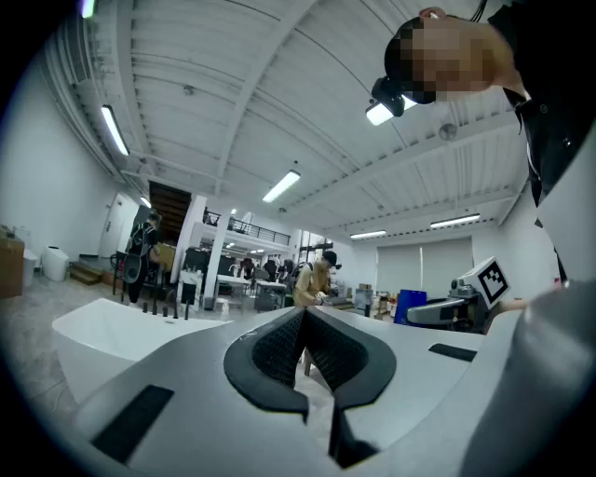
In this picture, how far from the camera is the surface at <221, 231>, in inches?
127 inches.

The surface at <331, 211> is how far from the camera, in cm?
372 centimeters.

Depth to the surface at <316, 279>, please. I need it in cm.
171 centimeters.

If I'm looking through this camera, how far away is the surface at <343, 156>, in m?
1.86 meters.

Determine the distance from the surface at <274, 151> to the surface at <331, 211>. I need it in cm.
227 centimeters.

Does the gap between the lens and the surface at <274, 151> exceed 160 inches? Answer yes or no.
No.

